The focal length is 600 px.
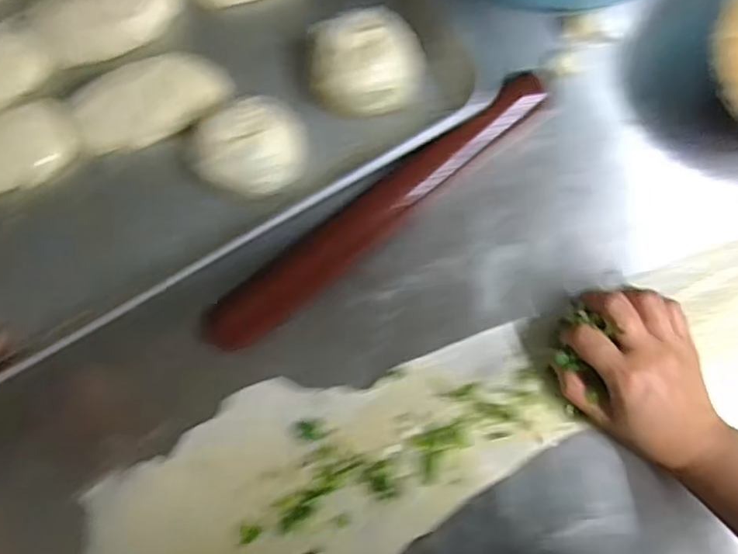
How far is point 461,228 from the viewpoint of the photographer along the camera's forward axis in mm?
471

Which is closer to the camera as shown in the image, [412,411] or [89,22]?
[412,411]

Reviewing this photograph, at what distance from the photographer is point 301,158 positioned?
0.481 metres

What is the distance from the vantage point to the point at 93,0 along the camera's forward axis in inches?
20.57

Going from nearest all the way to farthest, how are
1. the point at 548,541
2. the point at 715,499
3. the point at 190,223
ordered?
the point at 715,499 < the point at 548,541 < the point at 190,223

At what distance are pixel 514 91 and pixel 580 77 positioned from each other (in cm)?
5.5

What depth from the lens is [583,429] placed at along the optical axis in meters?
0.444

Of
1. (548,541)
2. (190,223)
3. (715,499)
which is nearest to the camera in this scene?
(715,499)

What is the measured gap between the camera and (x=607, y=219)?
18.65 inches

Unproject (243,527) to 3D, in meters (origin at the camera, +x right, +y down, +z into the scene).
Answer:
(-0.098, 0.196, 0.475)

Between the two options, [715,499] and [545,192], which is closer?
[715,499]

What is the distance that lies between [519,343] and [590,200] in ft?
0.414

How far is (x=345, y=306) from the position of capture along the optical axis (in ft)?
1.560

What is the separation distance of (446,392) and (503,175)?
0.175 meters

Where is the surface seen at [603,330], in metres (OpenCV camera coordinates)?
(0.165, 0.038, 0.419)

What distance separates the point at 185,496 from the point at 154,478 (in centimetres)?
2.9

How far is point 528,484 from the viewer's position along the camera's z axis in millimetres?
447

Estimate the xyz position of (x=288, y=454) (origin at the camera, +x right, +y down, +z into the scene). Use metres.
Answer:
(-0.063, 0.139, 0.473)

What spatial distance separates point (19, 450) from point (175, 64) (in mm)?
332

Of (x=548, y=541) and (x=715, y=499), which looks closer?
(x=715, y=499)

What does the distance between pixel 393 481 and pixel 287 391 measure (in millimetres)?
108

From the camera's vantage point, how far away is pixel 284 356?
1.590 feet

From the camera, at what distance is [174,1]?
51.9 centimetres
